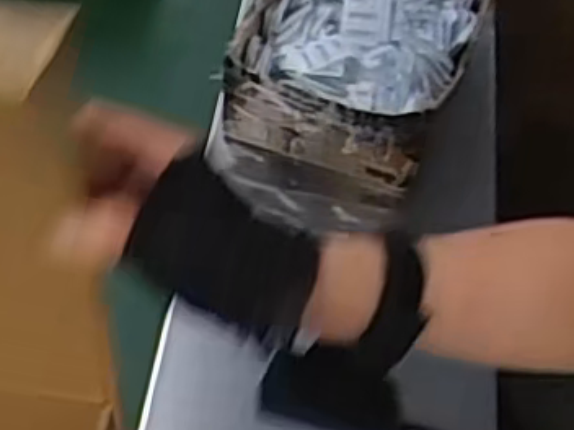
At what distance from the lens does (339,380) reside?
18.18 inches

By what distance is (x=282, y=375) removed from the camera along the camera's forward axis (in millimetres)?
457

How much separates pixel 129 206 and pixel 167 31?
0.631 meters

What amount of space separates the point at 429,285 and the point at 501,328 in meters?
0.043

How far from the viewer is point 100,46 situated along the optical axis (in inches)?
37.43

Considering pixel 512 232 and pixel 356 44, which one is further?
pixel 356 44

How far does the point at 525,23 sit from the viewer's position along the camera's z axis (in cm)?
125.9

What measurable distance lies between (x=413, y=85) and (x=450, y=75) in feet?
0.121

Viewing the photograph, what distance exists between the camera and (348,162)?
2.444 ft

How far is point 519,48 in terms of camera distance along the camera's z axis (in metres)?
1.313

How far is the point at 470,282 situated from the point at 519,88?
98.6 cm

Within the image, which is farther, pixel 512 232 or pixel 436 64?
pixel 436 64

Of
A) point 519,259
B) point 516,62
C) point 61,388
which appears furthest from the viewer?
point 516,62

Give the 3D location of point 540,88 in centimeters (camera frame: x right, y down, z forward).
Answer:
(38.1, -19.0, 140.1)

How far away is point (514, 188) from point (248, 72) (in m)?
0.989

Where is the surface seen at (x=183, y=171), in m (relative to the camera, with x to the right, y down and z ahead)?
(-0.045, -0.019, 0.405)

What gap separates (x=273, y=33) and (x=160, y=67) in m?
0.265

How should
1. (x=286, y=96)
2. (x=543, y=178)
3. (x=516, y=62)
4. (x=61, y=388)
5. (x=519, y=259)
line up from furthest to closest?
(x=543, y=178)
(x=516, y=62)
(x=286, y=96)
(x=61, y=388)
(x=519, y=259)

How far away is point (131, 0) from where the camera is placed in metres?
0.964

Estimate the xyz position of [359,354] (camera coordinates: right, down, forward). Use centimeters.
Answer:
(3.5, 6.8, 45.9)

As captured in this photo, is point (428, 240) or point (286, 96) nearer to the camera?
point (428, 240)

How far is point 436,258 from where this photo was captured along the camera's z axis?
0.464 metres

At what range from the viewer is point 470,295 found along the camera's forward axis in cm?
46.7
